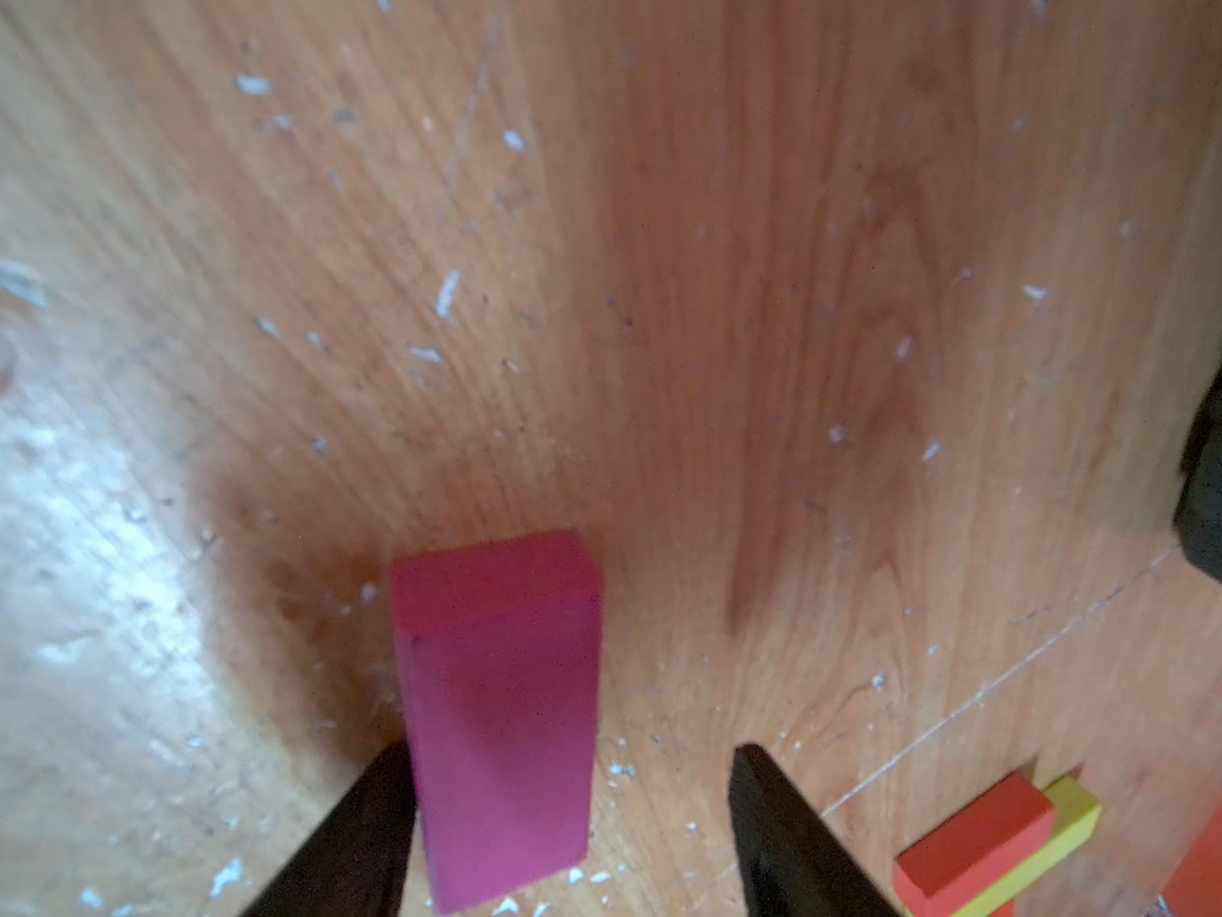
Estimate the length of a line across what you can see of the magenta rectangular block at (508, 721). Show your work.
True span ≈ 2.9 cm
Endpoints: (407, 735), (596, 710)
Span in pixels = √((596 − 407)² + (735 − 710)²) = 191 px
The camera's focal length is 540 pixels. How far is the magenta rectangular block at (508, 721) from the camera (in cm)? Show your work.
Depth = focal length × true span / span in pixels = 540 × 2.9 / 191 = 8.2 cm
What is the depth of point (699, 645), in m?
0.109
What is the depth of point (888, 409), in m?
0.100
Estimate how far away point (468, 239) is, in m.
0.063
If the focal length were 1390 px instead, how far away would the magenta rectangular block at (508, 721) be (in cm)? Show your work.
Depth = focal length × true span / span in pixels = 1390 × 2.9 / 191 = 21.1 cm
